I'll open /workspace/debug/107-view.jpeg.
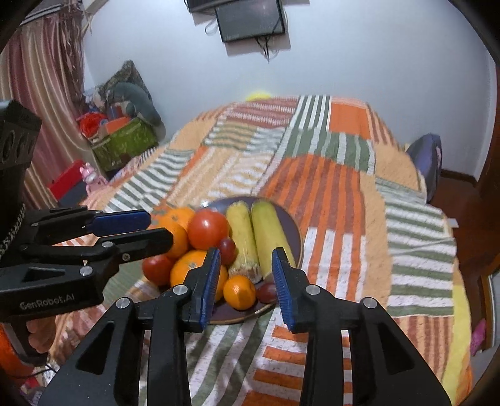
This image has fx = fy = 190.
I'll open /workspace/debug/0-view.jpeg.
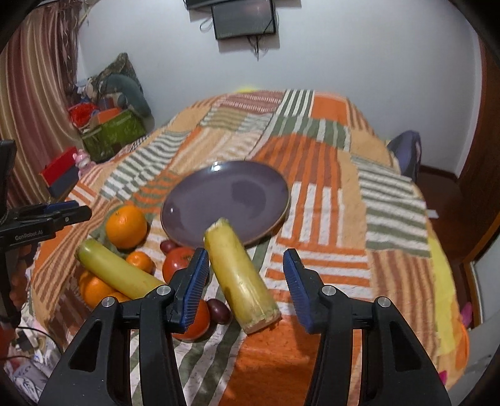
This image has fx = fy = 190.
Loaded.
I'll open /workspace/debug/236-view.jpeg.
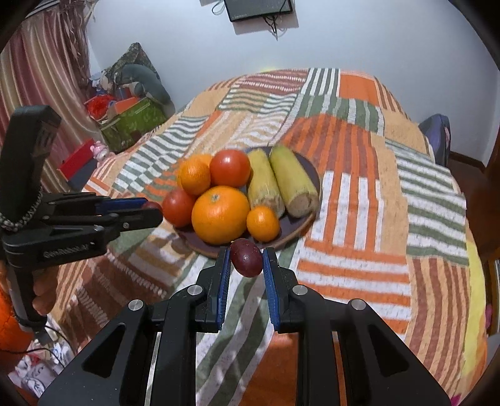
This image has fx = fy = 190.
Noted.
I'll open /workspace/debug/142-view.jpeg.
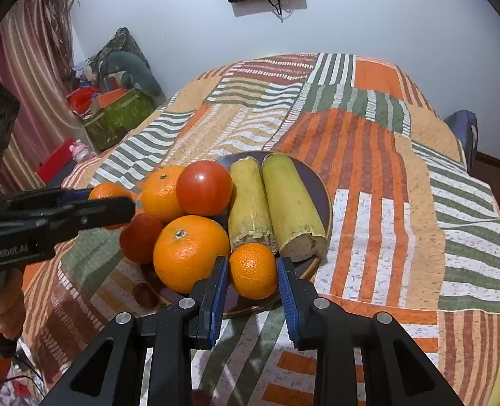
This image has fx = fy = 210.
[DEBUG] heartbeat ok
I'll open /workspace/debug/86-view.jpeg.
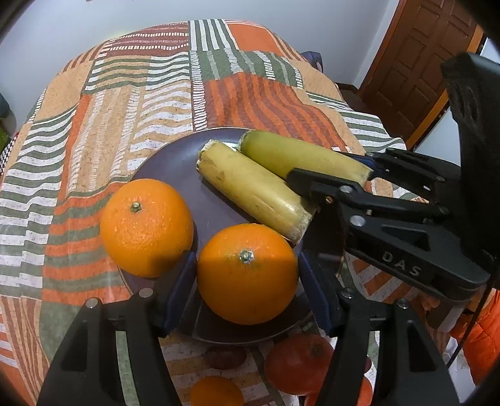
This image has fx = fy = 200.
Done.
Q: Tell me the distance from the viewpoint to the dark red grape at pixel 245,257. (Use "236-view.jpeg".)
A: roughly 0.114 m
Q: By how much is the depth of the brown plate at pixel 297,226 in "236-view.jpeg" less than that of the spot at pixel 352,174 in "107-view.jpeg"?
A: 0.141 m
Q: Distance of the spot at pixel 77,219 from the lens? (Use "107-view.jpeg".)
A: roughly 0.113 m
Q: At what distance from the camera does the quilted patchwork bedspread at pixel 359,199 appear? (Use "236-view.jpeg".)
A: roughly 0.196 m
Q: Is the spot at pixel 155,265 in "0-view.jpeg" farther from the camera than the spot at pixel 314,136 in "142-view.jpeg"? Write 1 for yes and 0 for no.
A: 0
